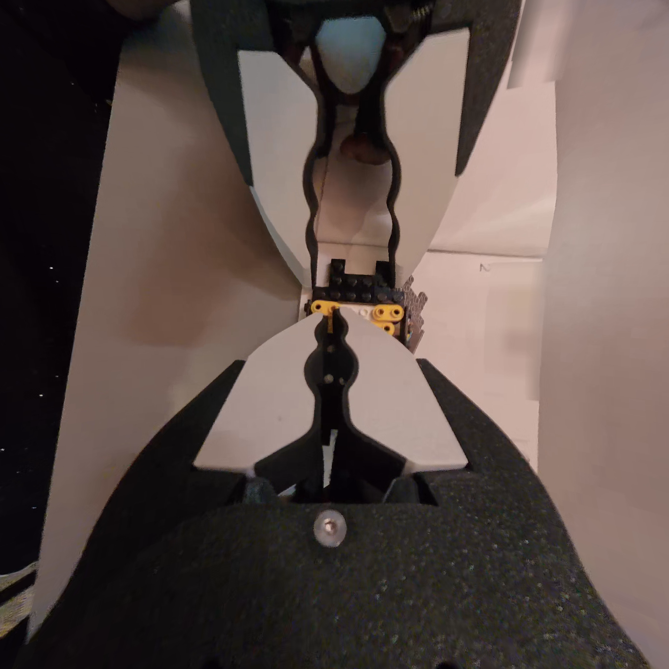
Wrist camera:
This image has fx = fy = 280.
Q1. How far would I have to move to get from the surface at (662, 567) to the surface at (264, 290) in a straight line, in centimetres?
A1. 24.0

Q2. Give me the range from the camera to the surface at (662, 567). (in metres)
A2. 0.132

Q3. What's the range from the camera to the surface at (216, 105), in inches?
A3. 3.9

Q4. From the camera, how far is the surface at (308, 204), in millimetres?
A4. 118

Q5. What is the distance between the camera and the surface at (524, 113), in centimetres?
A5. 16.0

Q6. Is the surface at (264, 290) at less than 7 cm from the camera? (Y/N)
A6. N

